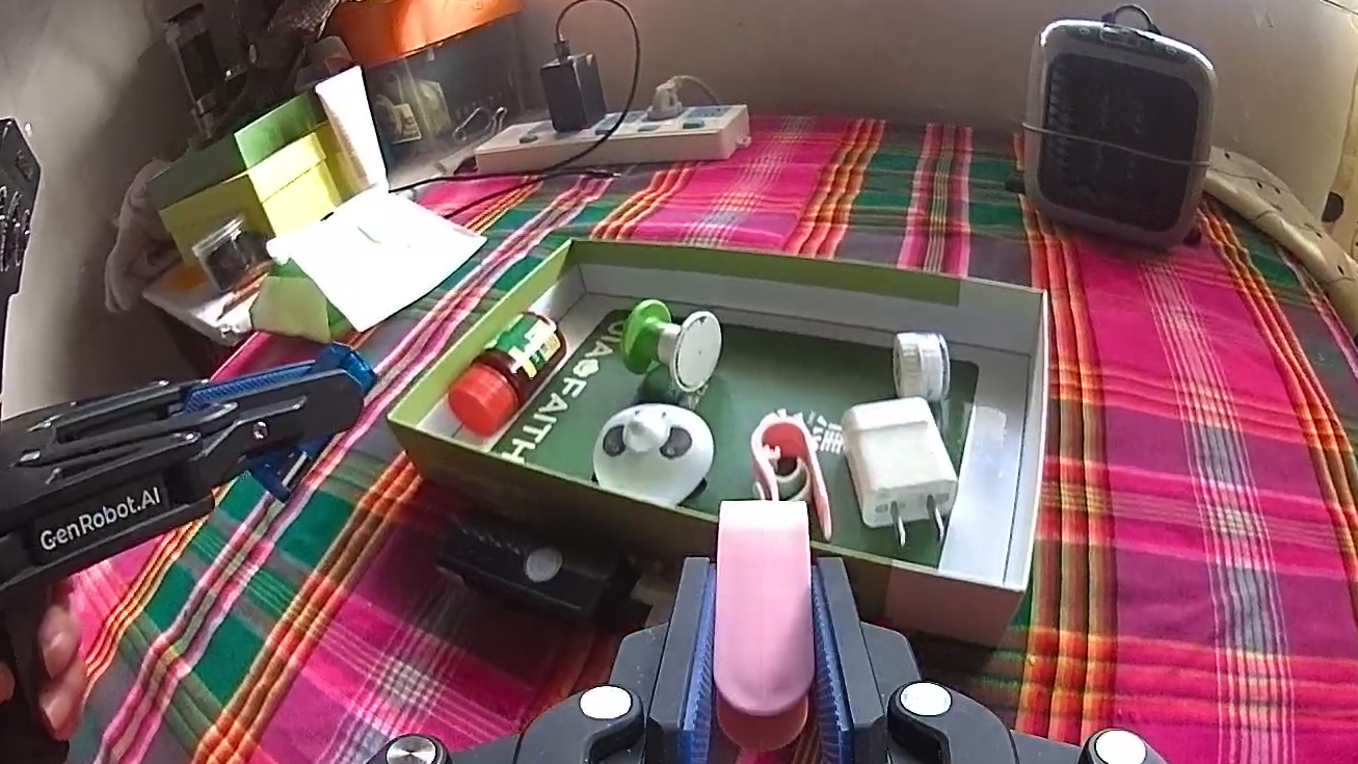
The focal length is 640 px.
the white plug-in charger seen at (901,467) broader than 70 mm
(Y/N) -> N
